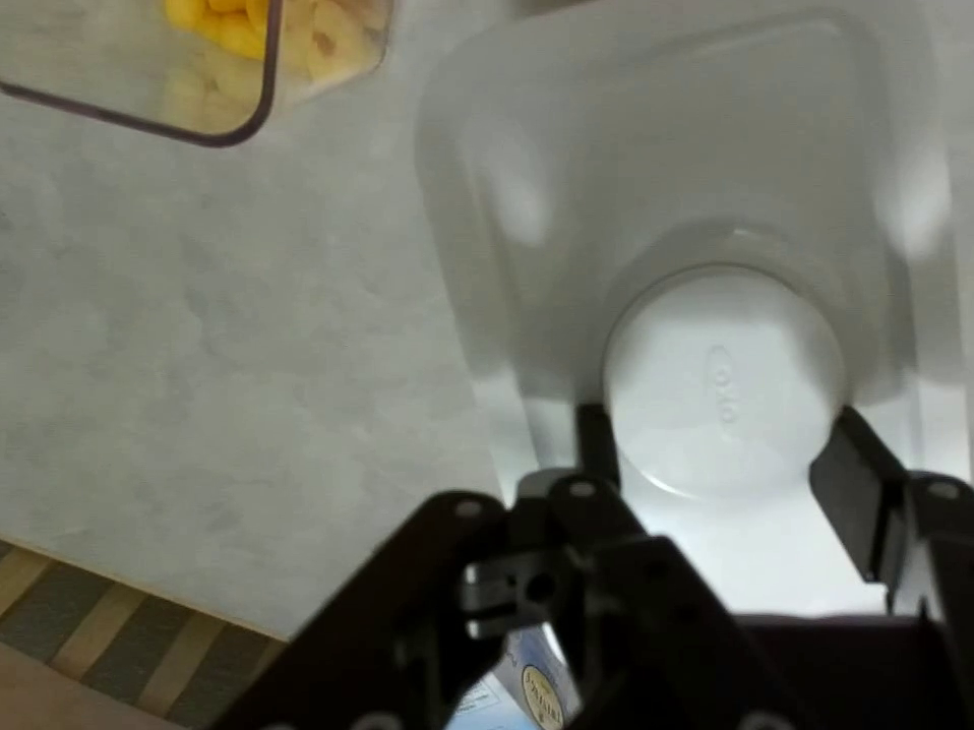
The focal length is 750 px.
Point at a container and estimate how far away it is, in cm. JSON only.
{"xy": [181, 67], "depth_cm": 30.4}
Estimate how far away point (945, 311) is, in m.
0.16
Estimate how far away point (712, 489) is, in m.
0.17
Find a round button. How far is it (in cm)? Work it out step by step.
Location: (723, 360)
Edges: (606, 395), (843, 369)
Apparent span = √((843 - 606)² + (395 - 369)²) = 238 px
True span ≈ 5.0 cm
Distance from the camera = focal length · true span / apparent span = 750 · 5.0 / 238 = 15.8 cm
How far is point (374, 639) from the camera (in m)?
0.09
